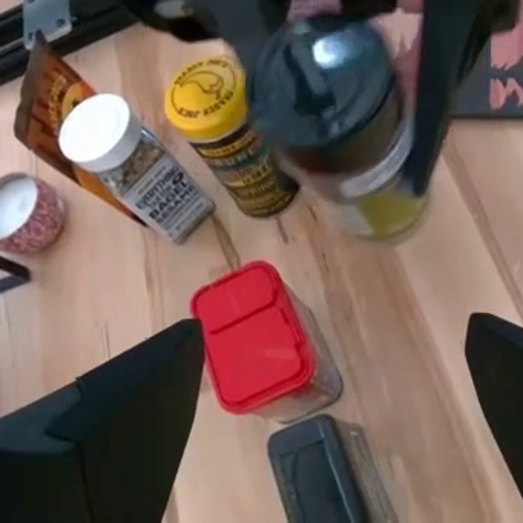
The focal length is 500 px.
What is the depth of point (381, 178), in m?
0.158
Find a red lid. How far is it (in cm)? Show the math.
Pixel: (258, 351)
Edge pixels: (224, 277), (275, 399)
Apparent size = sqrt((275 - 224)^2 + (399 - 277)^2) = 132 px
Real size: about 6.3 cm
Depth = focal length * real size / apparent size = 500 * 6.3 / 132 = 23.9 cm
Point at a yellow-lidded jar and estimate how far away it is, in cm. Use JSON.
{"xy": [204, 94], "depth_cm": 26.0}
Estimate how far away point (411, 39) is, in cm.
35.9
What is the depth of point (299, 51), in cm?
14.3
